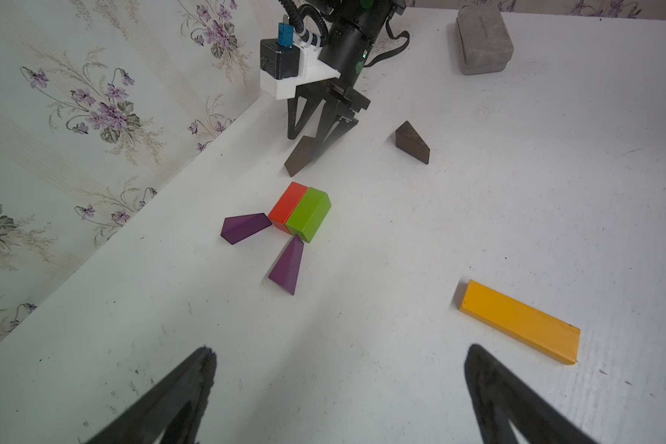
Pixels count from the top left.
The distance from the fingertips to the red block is 0.254 metres.
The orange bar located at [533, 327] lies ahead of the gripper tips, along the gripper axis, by 0.097 metres.
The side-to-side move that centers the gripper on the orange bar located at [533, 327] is 0.173 metres to the right.
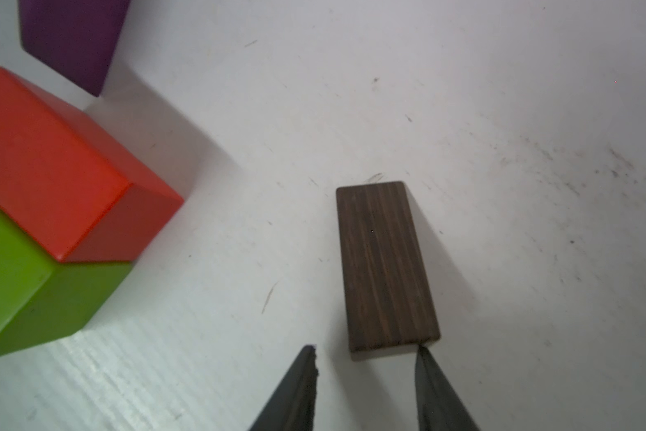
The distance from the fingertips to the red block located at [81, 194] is 0.100 metres.
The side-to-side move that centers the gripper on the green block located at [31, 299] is 0.093 metres to the left.
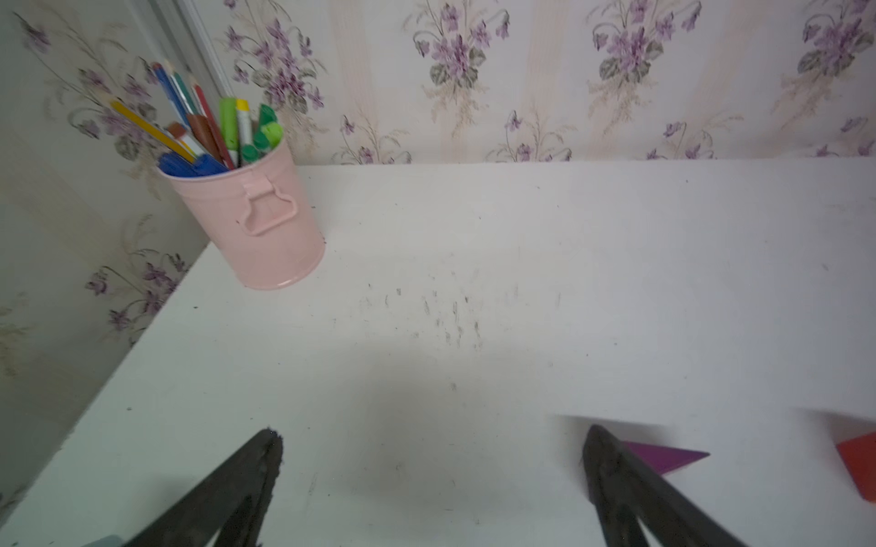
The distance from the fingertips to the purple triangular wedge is 0.155 metres.
